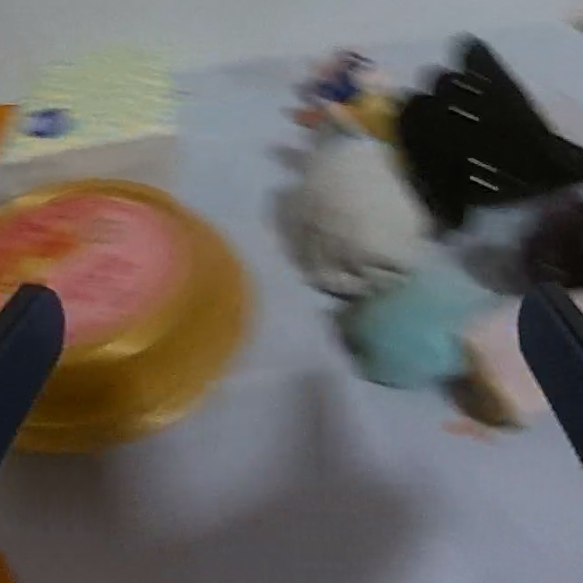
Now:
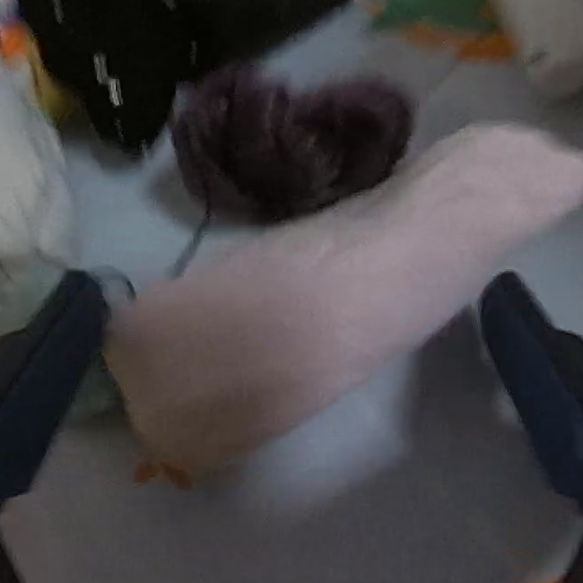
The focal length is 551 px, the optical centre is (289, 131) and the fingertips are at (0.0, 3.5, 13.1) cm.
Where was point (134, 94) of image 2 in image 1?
[490, 190]
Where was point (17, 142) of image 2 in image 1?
[399, 185]
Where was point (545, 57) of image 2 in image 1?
out of view
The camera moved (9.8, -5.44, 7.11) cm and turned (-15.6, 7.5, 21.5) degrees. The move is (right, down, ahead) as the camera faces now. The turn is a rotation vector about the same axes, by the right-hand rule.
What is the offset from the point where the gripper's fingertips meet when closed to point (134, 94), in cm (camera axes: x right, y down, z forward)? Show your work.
Same point in image 1: (490, 190)
Lens distortion: small
Corrected for the turn = (490, 190) rotated by (15.6, -7.5, -21.5) degrees = (396, -21)
Parallax in x = 396 - 134 = 262 px
Pixels from centre = 396 - 289 = 107 px
Depth = (focal length * move right - pixels from centre * move ahead) / parallax = (551 * 9.8 - 107 * 7.11) / 262 = (5399.8 - 760.77) / 262 = 4639.03 / 262 = 17.7 cm
Right of the camera: about -5.2 cm
Down from the camera: about -1.2 cm
From the fingertips = (right, down, depth) - fingertips = (-5.2, -1.2, 17.7) - (0.0, 3.5, 13.1) = (-5.2, -4.7, 4.6) cm
Is that point where the fingertips would close? no
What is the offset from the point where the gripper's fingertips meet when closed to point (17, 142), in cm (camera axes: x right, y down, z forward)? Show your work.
Same point in image 1: (399, 185)
Lens distortion: too large to triangulate
Depth: about 16.8 cm
Right of the camera: about -9.1 cm
Down from the camera: about 0.3 cm
From the fingertips = (right, down, depth) - fingertips = (-9.1, 0.3, 16.8) - (0.0, 3.5, 13.1) = (-9.1, -3.2, 3.7) cm
Is that point where the fingertips would close? no
